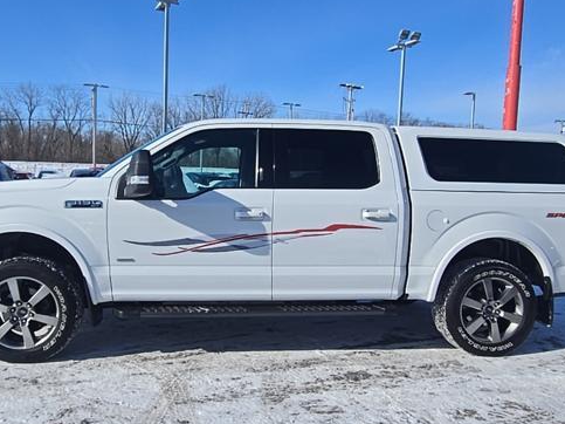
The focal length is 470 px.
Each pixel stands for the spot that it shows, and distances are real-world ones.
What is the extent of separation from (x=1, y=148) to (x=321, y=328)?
6872cm

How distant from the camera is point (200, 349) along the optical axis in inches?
169

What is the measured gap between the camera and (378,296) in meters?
4.26

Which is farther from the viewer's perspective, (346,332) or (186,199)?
(346,332)

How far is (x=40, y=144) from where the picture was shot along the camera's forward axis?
6332 centimetres

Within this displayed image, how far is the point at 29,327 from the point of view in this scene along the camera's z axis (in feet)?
12.6

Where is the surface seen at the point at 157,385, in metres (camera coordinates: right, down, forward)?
(-0.97, 1.34, 3.55)

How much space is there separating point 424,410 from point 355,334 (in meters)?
1.53

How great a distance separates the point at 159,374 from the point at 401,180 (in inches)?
104

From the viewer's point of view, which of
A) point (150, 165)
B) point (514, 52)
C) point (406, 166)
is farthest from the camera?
point (514, 52)

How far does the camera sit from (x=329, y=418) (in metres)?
3.20

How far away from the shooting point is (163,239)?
384 centimetres

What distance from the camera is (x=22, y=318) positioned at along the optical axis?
149 inches

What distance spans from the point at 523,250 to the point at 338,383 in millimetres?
2271

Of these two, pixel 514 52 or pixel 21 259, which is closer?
pixel 21 259

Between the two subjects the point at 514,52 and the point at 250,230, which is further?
the point at 514,52

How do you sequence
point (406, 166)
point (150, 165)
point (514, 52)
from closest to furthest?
1. point (150, 165)
2. point (406, 166)
3. point (514, 52)

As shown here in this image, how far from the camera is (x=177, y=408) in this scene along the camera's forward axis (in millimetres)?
3239

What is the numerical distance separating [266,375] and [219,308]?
2.23 feet

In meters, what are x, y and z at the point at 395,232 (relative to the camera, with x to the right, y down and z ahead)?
(0.98, 0.18, 4.14)

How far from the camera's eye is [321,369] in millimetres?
3981

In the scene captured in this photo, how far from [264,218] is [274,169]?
450 millimetres

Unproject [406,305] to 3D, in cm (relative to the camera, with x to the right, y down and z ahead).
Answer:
(118, 89, 455)
